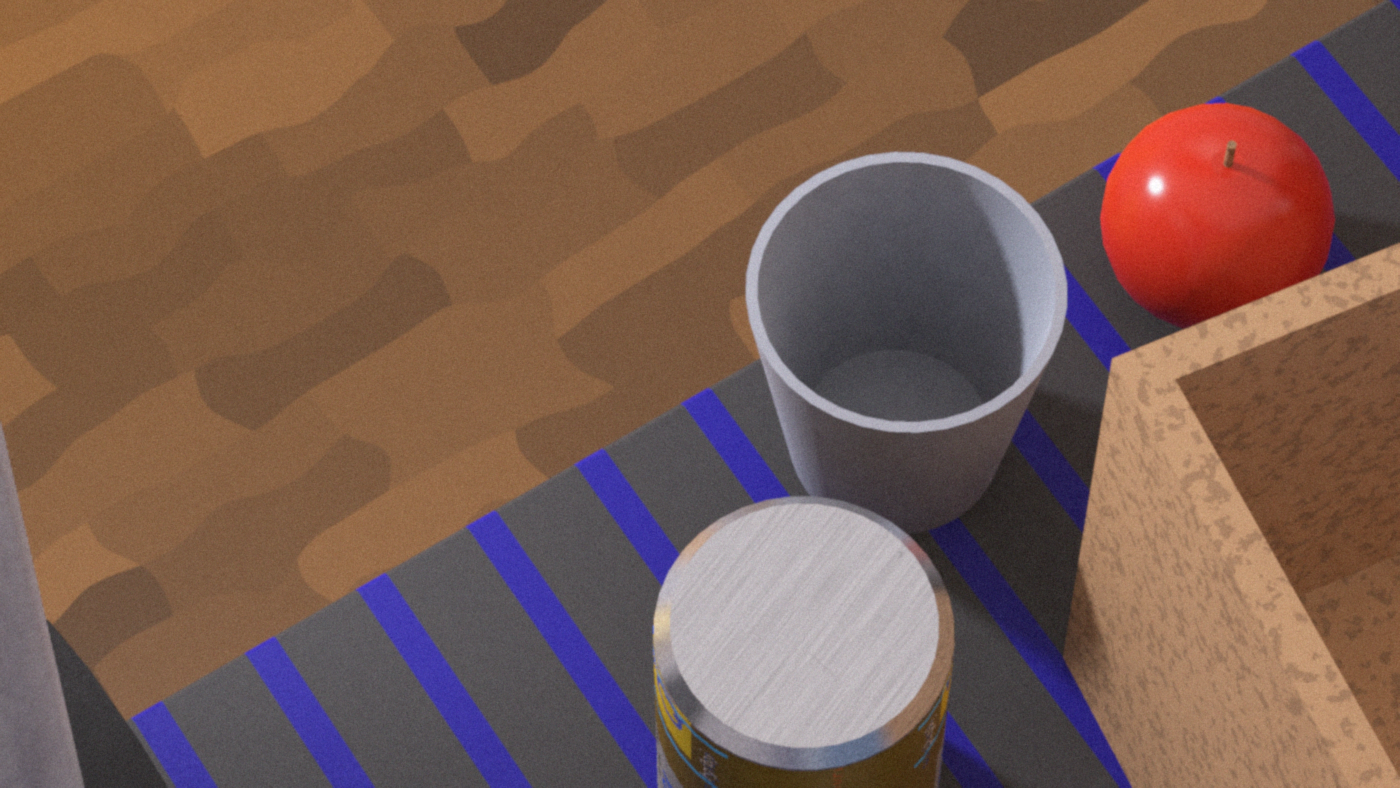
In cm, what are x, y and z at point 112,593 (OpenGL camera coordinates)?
(-29.0, -9.8, -218.3)

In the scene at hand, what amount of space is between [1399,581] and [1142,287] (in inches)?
4.19

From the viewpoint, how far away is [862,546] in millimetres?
1093

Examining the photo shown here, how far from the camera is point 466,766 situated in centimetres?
118.5

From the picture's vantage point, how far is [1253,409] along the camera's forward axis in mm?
1082

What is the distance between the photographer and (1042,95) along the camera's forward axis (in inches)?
91.20

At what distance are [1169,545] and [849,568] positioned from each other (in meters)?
0.08

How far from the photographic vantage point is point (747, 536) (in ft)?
3.59

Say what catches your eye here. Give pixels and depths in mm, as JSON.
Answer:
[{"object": "can", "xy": [802, 653], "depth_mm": 1080}]

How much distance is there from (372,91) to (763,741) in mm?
1287

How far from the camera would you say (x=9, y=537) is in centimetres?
80.9

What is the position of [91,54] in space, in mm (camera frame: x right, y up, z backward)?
(-320, 179, -2331)

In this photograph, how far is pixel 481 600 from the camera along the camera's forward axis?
47.58 inches

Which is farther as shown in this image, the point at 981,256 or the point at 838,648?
the point at 981,256

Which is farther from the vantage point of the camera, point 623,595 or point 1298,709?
point 623,595

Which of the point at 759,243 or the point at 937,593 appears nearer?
the point at 937,593

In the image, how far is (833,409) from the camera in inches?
44.86
